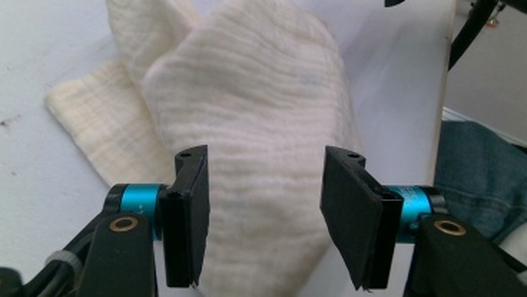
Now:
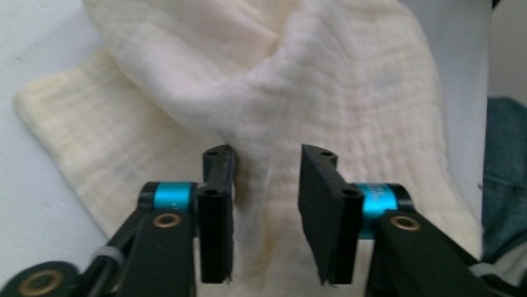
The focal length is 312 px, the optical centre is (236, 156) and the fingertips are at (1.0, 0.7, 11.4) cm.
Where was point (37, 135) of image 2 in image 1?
[61, 122]
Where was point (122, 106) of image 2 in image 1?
[122, 100]
